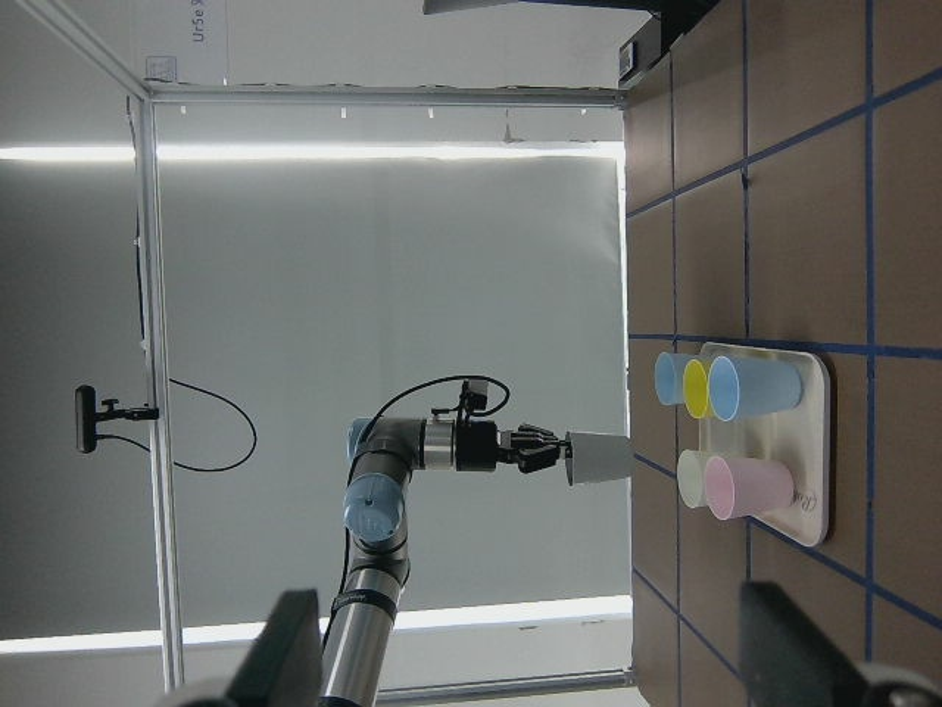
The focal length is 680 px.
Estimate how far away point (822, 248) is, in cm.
74.5
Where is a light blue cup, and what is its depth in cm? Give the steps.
Location: (746, 386)
Endpoints: (755, 358), (755, 416)
Apparent span = 416 − 358 = 58 px
Physical span ≈ 6.7 cm
Depth = focal length × physical span / apparent span = 680 × 6.7 / 58 = 78.6 cm
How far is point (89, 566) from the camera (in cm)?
243.8
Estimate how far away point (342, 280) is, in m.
2.503
